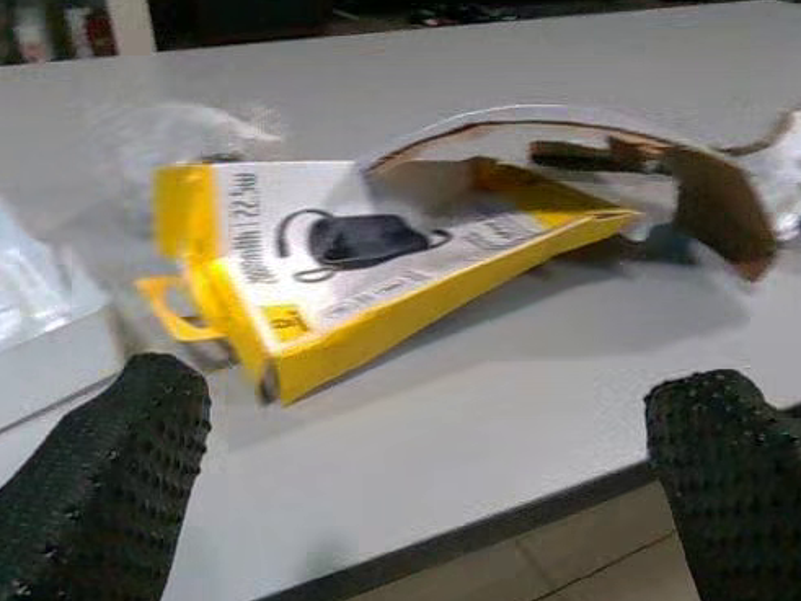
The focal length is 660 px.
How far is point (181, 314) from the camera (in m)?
0.268
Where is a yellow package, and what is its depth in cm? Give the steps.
Location: (353, 262)
Opposite edges: (143, 290), (546, 260)
Size in the image = sqrt((546 - 143)**2 + (290 - 260)**2) = 404 px
Real size ~ 17.0 cm
Depth = focal length * real size / size in the image = 660 * 17.0 / 404 = 27.8 cm
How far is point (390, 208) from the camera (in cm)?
30.1
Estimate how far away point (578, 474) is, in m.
0.229
